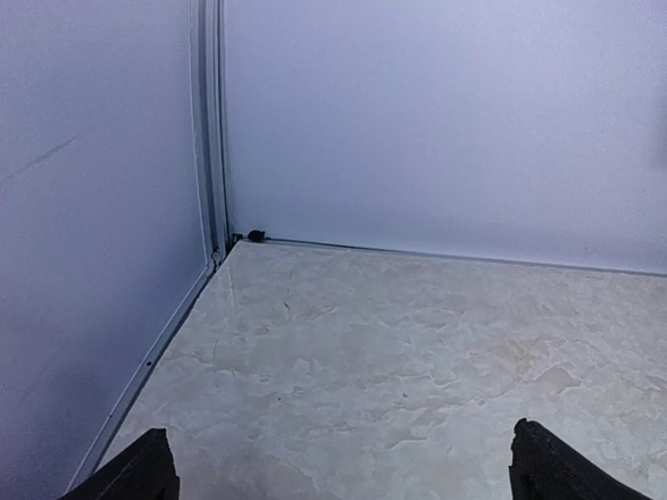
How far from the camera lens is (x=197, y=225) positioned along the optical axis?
469 mm

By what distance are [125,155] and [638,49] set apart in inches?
22.80

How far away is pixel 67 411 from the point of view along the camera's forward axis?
0.239 metres

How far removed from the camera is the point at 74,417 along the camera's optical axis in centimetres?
24.5

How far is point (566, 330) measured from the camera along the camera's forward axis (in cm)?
34.4

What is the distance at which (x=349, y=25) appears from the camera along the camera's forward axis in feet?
1.306

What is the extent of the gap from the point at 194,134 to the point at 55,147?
229 millimetres

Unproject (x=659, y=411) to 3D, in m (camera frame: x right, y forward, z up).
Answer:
(0.275, 0.240, -0.136)

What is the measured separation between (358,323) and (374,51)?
0.292m

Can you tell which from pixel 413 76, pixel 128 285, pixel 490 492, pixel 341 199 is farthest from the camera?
pixel 341 199

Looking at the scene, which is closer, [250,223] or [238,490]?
[238,490]

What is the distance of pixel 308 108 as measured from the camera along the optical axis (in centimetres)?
44.7

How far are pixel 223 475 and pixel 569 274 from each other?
435mm

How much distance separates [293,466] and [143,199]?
0.891 ft

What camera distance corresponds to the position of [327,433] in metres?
0.249

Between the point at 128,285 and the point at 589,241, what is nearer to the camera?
the point at 128,285

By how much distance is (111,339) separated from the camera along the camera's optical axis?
0.300 meters

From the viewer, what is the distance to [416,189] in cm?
47.6

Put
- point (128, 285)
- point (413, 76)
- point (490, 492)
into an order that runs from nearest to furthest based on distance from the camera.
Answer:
point (490, 492), point (128, 285), point (413, 76)

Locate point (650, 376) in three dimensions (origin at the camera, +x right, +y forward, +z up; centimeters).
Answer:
(29.4, 27.8, -11.7)

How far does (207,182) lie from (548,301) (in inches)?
16.50

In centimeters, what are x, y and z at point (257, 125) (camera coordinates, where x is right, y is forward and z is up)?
(-9.2, 46.5, 15.1)
